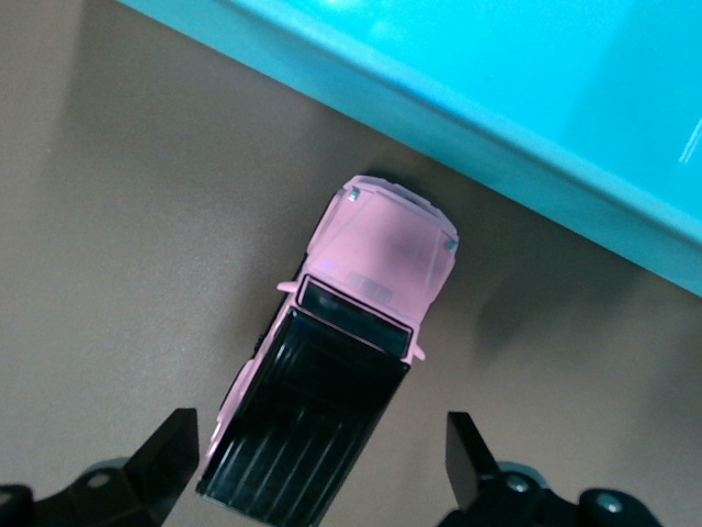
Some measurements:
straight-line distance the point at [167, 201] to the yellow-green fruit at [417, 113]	no yellow-green fruit visible
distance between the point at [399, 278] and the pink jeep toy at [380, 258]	1 centimeter
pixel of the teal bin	[527, 67]
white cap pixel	not in the image
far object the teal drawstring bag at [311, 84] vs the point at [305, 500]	teal drawstring bag not visible
